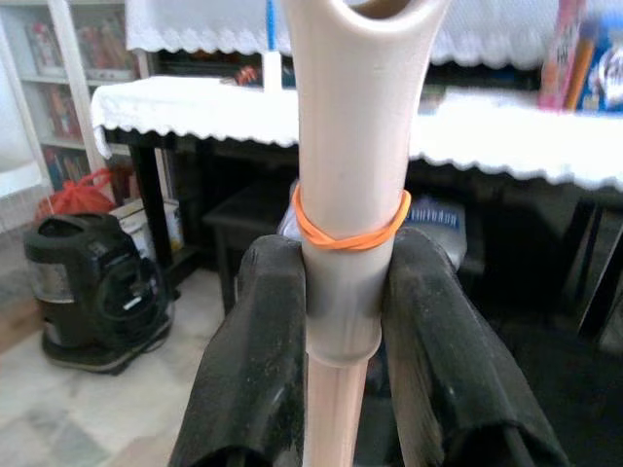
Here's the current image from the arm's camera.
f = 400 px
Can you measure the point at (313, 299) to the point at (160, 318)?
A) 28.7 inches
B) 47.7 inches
B)
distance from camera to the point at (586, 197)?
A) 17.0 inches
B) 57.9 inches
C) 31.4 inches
C)
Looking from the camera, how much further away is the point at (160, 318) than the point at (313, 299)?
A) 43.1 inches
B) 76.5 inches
A)
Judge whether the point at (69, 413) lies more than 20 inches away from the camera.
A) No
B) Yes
B)
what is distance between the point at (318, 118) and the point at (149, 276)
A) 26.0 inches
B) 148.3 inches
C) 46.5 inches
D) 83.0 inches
C)
